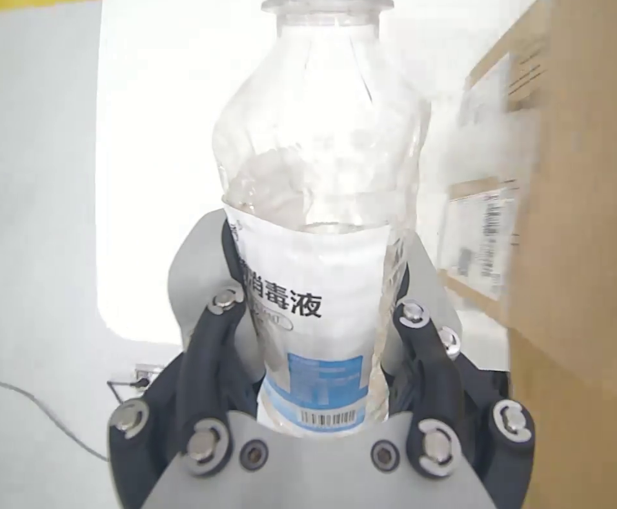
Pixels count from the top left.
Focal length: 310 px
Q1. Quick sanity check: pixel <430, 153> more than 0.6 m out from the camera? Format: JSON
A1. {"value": false}

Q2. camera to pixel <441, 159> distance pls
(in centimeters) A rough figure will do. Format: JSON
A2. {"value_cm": 34}

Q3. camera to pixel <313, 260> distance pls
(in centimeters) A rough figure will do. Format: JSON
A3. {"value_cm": 8}

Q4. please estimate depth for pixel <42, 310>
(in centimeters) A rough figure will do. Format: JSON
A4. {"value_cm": 109}

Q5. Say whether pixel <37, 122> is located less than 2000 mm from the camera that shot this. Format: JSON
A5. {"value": true}

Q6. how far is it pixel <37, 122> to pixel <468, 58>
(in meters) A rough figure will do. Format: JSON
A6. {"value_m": 1.31}

